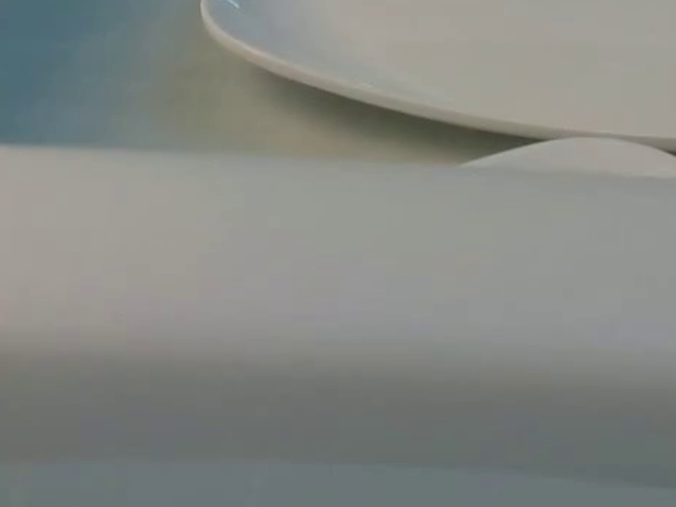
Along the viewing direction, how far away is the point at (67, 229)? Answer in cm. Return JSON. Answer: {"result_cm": 13.1}
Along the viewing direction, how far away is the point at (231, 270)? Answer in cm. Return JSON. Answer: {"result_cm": 12.6}
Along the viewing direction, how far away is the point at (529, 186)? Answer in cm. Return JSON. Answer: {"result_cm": 13.4}
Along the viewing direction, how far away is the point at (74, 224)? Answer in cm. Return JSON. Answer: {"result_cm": 13.1}
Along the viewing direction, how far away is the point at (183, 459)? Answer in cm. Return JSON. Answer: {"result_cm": 13.4}
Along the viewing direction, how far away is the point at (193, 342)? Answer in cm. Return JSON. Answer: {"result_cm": 12.2}
